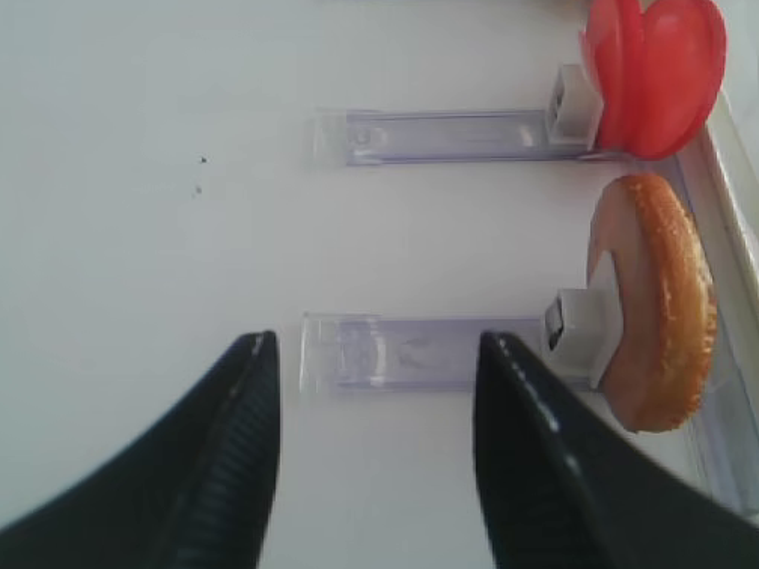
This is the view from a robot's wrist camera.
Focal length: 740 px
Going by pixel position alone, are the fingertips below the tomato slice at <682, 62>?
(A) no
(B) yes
(B) yes
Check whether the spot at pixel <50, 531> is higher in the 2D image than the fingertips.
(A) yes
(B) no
(B) no
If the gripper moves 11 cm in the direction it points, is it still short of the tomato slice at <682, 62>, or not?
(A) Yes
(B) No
(A) Yes
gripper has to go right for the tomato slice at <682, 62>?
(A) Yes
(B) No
(A) Yes
